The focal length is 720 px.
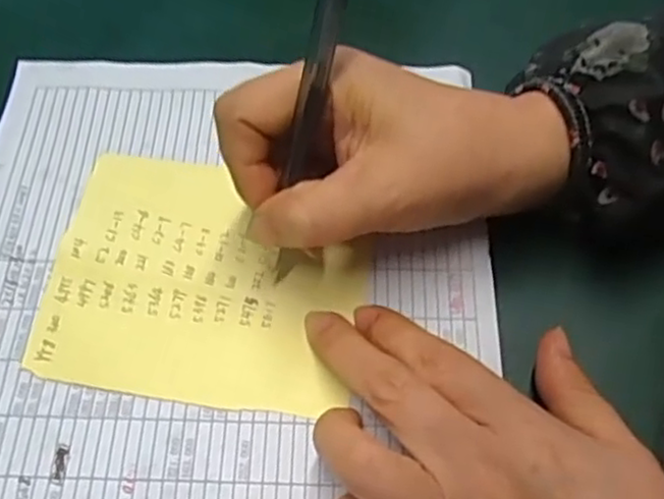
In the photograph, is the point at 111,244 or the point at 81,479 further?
the point at 111,244

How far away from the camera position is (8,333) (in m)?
0.264

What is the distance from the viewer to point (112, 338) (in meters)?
0.261

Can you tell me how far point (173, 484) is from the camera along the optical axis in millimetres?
237

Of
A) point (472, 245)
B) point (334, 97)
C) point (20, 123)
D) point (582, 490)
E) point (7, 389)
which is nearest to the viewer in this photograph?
point (582, 490)

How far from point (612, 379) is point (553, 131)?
0.090 metres

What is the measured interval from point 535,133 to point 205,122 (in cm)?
14.5

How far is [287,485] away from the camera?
0.778 ft

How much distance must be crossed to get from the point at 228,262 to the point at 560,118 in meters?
0.132

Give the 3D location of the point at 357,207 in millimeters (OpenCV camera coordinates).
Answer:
(8, -13, 224)

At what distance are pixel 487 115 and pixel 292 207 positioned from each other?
71mm

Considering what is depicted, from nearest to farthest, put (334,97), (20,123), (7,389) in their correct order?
(334,97) < (7,389) < (20,123)

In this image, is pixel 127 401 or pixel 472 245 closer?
pixel 127 401

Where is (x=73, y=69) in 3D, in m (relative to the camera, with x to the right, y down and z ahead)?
(-0.117, -0.082, 0.328)

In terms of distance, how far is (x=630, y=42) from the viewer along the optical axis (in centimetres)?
25.0

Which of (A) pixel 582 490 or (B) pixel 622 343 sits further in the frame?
(B) pixel 622 343

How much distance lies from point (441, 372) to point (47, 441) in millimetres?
136

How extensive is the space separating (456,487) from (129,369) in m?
0.122

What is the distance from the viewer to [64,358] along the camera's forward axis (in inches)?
10.13

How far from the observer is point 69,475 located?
0.239 m

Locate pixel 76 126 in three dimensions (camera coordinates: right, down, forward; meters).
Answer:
(-0.111, -0.053, 0.313)

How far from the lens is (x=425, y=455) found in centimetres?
21.1

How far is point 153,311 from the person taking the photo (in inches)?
10.46
